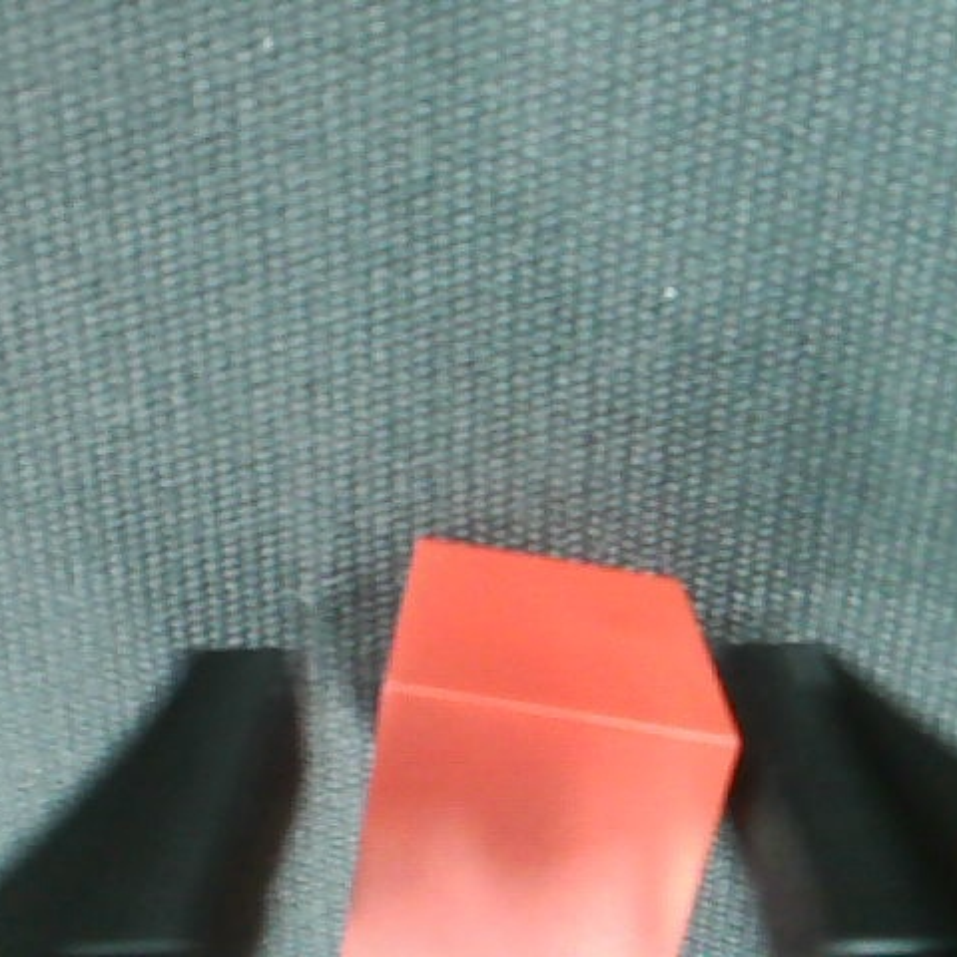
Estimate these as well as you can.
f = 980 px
### The magnetic block sideways from the fingers: how far?
0.006 m right

